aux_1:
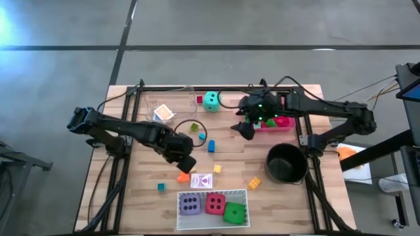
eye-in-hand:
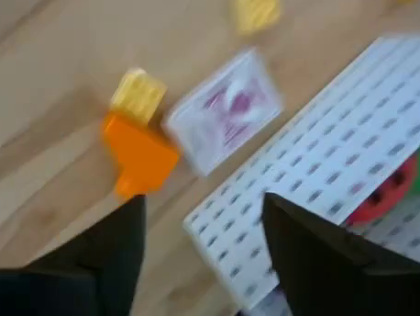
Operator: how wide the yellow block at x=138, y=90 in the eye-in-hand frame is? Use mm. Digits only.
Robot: 35
